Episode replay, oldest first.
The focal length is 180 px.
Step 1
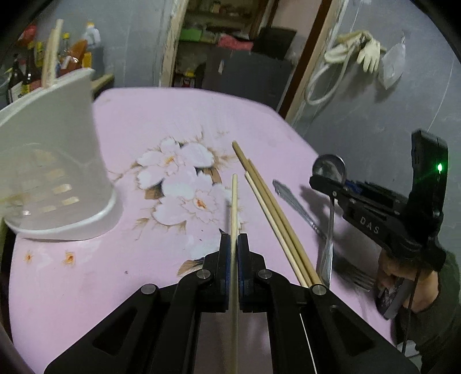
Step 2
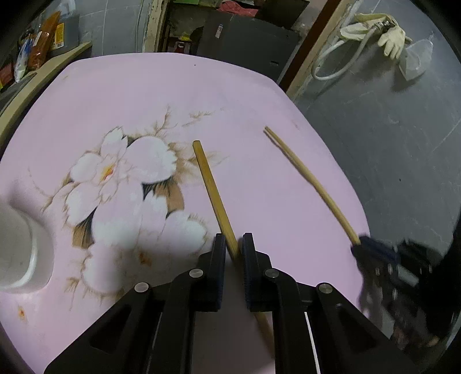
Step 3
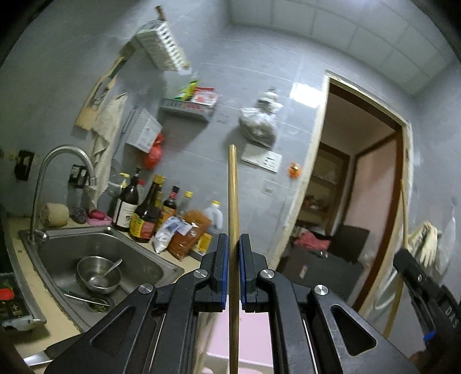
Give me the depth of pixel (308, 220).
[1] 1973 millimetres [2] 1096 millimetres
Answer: [1] 1973 millimetres
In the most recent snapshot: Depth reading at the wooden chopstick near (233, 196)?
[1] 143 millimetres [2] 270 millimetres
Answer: [1] 143 millimetres
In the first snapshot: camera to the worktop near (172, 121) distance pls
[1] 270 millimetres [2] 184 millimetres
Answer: [1] 270 millimetres
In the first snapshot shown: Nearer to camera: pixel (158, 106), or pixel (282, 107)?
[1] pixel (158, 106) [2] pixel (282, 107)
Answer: [1] pixel (158, 106)
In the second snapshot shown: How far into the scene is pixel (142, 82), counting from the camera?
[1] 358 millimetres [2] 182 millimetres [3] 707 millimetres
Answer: [2] 182 millimetres
